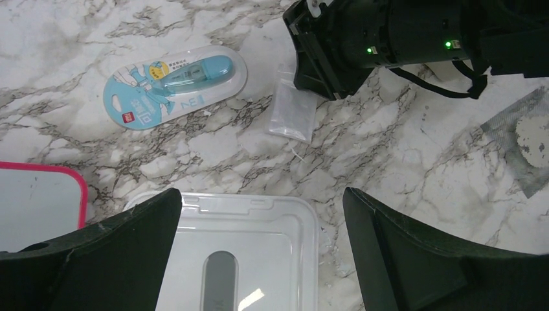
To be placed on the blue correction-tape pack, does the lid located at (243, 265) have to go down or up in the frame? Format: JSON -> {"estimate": "up"}
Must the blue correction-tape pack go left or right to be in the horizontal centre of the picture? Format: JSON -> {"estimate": "right"}
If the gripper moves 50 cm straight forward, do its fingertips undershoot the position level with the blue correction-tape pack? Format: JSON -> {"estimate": false}
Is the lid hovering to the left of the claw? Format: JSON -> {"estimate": true}
